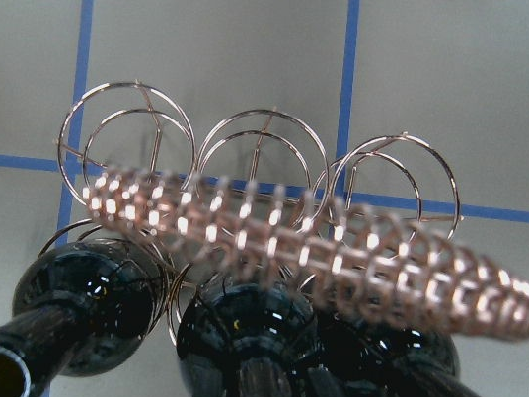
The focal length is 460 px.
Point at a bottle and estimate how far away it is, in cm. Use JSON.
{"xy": [89, 298], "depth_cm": 21.4}
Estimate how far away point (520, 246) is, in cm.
40.8
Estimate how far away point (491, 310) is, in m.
0.164
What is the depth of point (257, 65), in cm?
40.4
